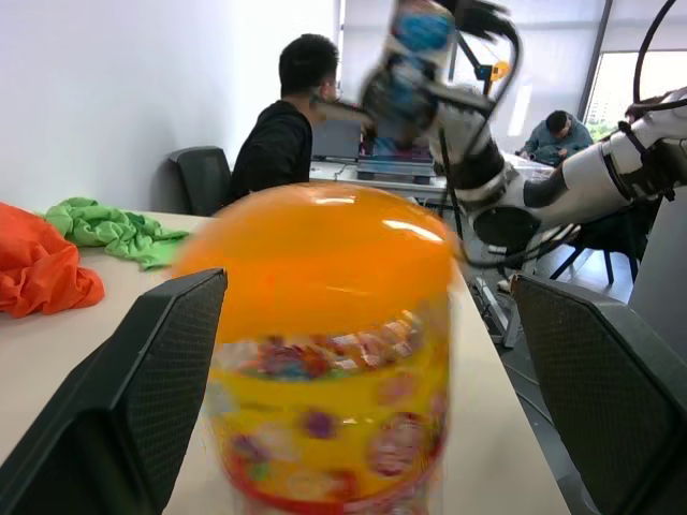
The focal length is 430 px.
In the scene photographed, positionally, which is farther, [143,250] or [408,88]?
[143,250]

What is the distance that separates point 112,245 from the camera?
2.344ft

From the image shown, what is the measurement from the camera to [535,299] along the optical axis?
0.309ft

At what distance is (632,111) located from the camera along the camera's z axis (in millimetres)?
354

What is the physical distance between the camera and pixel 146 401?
62 millimetres

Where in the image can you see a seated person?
[282,129]

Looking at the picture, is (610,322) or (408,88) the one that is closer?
(610,322)

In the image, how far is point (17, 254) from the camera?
0.574 metres

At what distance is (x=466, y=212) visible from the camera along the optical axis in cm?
43.8

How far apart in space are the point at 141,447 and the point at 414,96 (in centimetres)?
31.2

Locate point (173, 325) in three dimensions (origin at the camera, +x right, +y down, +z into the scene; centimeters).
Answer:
(-2.8, 1.1, 7.1)

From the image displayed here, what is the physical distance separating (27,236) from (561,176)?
0.701 metres

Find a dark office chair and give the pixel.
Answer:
[203,176]

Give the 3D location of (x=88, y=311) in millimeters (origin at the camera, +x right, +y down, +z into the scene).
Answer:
(-316, 69, 529)

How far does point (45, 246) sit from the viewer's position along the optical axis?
0.614m

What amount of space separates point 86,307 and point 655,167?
0.632 m

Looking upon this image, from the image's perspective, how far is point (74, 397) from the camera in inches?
2.24

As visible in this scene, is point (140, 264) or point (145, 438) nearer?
point (145, 438)

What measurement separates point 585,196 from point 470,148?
0.410 feet
